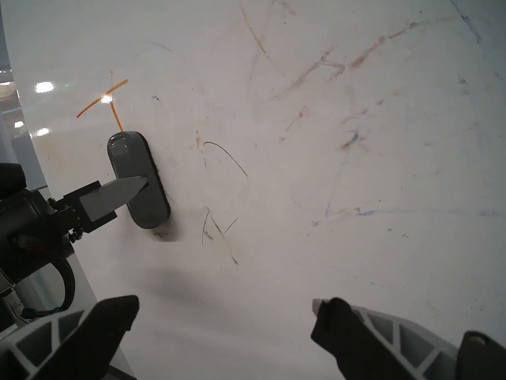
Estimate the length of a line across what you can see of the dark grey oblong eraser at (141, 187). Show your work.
Real size ≈ 12.3 cm
Edge pixels: (121, 131), (155, 227)
Apparent size = √((155 − 121)² + (227 − 131)²) = 102 px
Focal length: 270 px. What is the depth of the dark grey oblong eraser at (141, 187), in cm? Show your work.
Depth = focal length × real size / apparent size = 270 × 12.3 / 102 = 32.6 cm
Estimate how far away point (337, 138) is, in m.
0.218
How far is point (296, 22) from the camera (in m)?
0.195
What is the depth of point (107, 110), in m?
0.338
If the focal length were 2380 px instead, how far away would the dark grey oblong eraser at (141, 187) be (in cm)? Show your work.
Depth = focal length × real size / apparent size = 2380 × 12.3 / 102 = 287.0 cm
